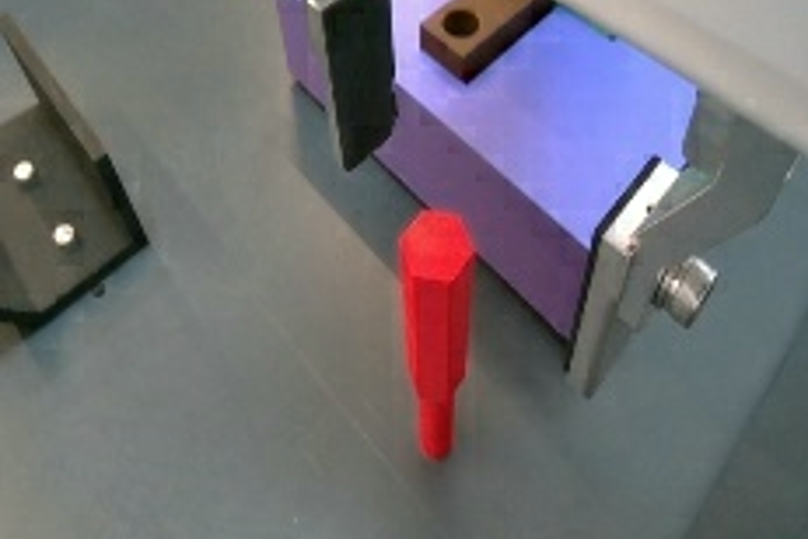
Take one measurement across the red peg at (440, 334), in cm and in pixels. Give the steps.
Physical span ≈ 2.0 cm
Edges: (407, 334), (466, 334)
Span in the image = 466 - 407 = 59 px
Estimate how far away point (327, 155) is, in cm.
32.3
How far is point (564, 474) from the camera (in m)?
0.24
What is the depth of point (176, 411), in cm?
25.2
